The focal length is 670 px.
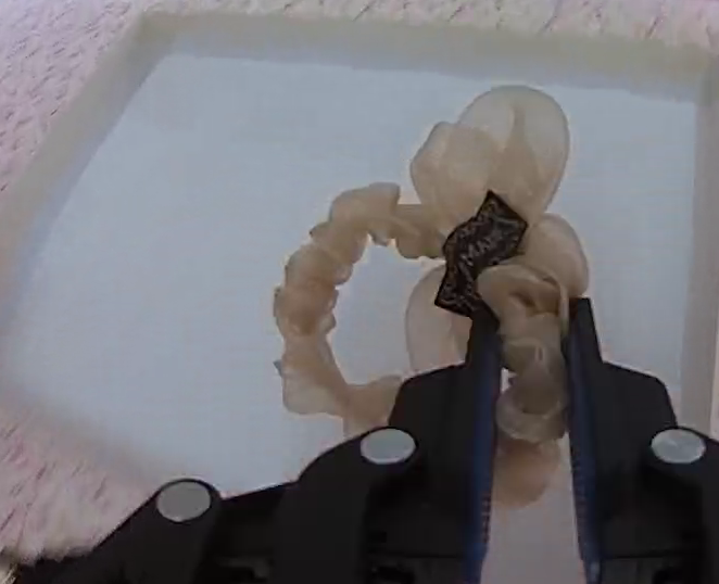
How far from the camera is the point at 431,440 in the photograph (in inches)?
3.57

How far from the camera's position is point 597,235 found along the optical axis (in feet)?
0.84

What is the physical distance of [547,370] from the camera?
117 millimetres

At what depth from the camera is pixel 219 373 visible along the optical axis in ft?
0.90

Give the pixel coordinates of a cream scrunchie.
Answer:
[418,279]

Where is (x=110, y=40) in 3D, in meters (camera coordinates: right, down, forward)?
(-0.184, -0.163, 0.428)

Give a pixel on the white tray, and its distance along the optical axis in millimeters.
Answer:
(114,127), 371 millimeters

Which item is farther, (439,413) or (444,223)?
(444,223)

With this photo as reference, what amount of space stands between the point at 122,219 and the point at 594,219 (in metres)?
0.23

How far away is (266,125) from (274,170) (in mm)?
32

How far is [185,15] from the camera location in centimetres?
35.7

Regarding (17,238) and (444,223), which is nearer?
(444,223)

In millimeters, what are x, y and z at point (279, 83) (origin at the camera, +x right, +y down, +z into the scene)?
(-46, -110, 350)

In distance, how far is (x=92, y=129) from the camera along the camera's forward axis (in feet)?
1.18

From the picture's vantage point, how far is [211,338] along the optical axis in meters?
0.28

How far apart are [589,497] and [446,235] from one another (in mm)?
66

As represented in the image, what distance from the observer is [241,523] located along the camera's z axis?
8.2cm

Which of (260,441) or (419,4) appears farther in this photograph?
(419,4)

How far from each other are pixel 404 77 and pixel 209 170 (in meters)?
0.11
